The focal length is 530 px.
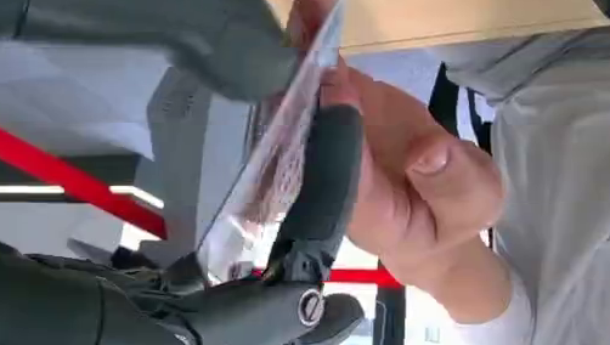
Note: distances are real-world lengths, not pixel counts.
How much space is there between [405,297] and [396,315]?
12.5 cm

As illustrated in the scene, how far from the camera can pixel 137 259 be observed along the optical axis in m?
1.181

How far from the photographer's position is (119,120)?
8.948 feet

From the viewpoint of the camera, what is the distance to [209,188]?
1282mm

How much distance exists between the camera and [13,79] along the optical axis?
2.389m

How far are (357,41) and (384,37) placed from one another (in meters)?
0.030

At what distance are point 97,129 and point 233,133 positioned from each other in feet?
5.690

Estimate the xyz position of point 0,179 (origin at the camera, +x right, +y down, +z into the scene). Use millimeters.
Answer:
(-2078, 46, 3443)

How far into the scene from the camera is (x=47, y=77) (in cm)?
232.8

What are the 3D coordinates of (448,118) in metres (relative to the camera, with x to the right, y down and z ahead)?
(0.271, -0.103, 1.015)

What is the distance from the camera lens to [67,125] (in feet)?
9.391

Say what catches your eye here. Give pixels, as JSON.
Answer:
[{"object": "thin printed card", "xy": [271, 165]}]

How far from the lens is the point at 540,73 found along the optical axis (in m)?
0.858

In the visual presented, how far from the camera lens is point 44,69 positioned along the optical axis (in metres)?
2.265

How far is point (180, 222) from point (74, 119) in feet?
6.104

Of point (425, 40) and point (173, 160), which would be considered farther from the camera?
point (173, 160)
